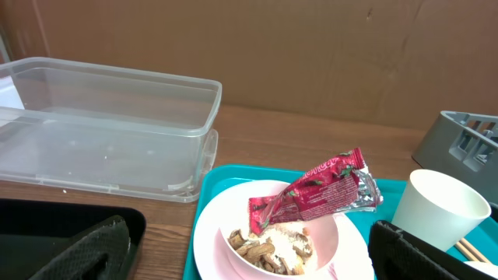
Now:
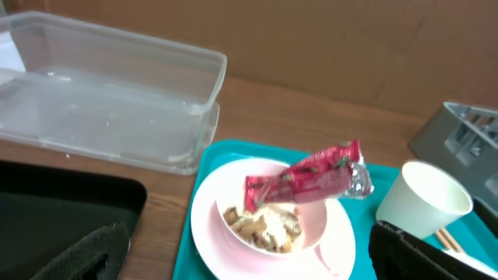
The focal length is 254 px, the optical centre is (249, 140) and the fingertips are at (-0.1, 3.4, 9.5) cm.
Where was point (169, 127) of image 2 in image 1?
[167, 153]
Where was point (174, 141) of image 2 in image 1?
[173, 169]
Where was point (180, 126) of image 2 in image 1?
[178, 151]
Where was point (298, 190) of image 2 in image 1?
[304, 207]
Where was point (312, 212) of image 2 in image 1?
[322, 229]
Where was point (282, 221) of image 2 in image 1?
[290, 242]
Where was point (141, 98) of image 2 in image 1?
[137, 125]
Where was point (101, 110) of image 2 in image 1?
[99, 144]
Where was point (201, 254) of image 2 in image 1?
out of view
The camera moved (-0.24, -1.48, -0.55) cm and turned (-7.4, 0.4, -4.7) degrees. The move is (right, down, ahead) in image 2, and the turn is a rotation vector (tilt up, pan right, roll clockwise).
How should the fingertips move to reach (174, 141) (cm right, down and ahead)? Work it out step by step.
In image 1: (173, 169)
Lens distortion: small, but the point shifts too little to triangulate reliably
Estimated depth ≈ 31.9 cm
Right of the camera = (x − centre x) × depth ÷ focal length = (174 − 249) × 31.9 ÷ 254 = -9.4 cm
Down from the camera = (y − centre y) × depth ÷ focal length = (141 − 140) × 31.9 ÷ 254 = 0.1 cm
From the fingertips = (right, down, depth) − fingertips = (-9.4, 0.1, 31.9) − (-0.1, 3.4, 9.5) = (-9.3, -3.3, 22.4) cm
Between the fingers? no
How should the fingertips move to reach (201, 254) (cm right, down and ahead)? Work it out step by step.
In image 1: out of view, so can't triangulate
Estimated depth ≈ 23.7 cm
Right of the camera = (x − centre x) × depth ÷ focal length = (201 − 249) × 23.7 ÷ 254 = -4.5 cm
Down from the camera = (y − centre y) × depth ÷ focal length = (254 − 140) × 23.7 ÷ 254 = 10.6 cm
From the fingertips = (right, down, depth) − fingertips = (-4.5, 10.6, 23.7) − (-0.1, 3.4, 9.5) = (-4.4, 7.2, 14.2) cm
Between the fingers? no
